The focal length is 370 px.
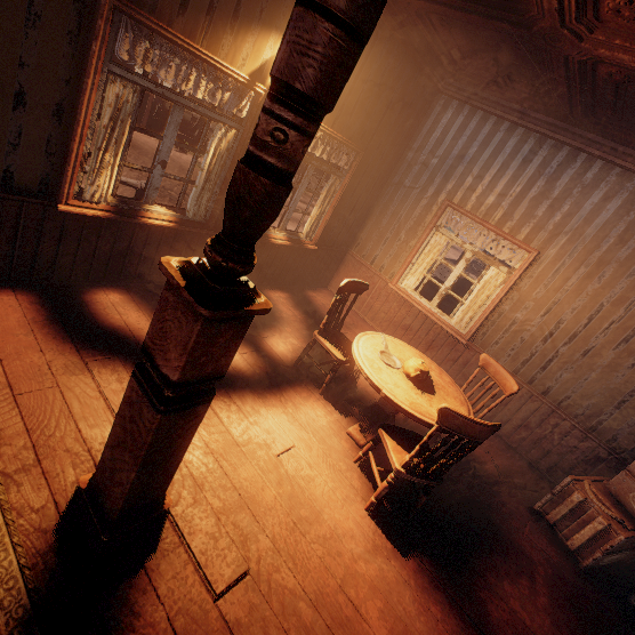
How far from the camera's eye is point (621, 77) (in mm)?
3052

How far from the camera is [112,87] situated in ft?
9.26

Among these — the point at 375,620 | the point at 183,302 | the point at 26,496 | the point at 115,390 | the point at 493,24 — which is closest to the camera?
the point at 183,302

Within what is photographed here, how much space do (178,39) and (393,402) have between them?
3469mm

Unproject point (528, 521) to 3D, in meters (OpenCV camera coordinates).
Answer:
(2.32, 2.24, 4.08)

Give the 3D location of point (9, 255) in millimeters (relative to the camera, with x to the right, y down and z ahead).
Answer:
(-2615, -534, 3114)

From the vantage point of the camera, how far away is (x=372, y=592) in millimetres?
2570

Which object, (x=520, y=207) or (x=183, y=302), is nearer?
(x=183, y=302)

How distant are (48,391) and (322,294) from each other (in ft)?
15.4

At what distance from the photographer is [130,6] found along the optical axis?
2.55 m

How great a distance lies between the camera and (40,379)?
2.66m

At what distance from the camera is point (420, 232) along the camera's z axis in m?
6.00

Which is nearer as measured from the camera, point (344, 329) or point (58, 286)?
point (58, 286)

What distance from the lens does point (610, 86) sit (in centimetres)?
328

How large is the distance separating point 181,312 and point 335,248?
5214 millimetres

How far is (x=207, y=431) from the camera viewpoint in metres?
3.00

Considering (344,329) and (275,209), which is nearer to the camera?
(275,209)

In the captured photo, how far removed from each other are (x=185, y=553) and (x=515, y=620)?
2644 millimetres

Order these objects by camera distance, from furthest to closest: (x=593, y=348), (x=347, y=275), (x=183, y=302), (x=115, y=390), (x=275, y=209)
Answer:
(x=347, y=275) → (x=593, y=348) → (x=115, y=390) → (x=183, y=302) → (x=275, y=209)

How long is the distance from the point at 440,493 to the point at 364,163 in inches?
180

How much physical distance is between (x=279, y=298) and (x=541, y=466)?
4461 mm

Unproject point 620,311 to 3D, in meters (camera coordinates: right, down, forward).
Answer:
(3.80, -0.09, 4.55)

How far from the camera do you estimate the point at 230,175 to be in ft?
13.1
